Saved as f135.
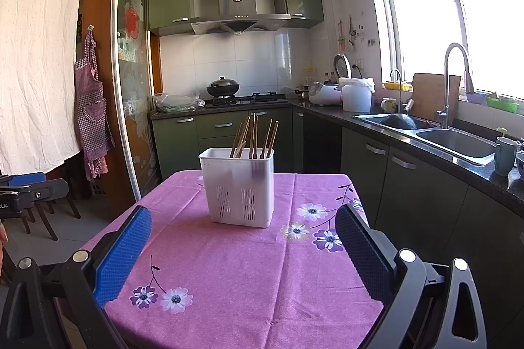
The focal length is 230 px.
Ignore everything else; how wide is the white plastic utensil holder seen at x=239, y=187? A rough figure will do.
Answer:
14 cm
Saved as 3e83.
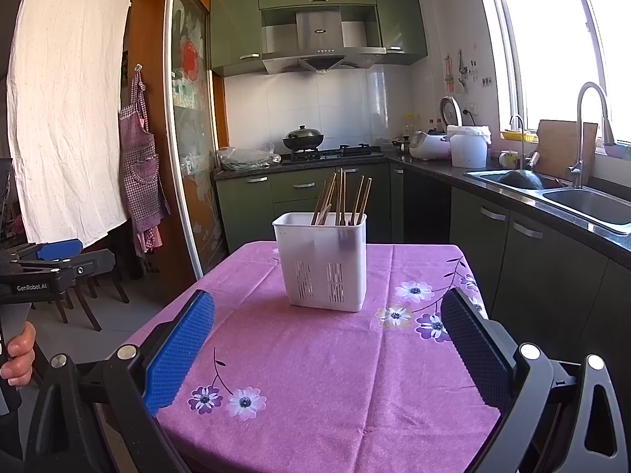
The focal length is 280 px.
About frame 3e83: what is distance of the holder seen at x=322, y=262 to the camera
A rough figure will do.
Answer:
About 43 cm from the camera.
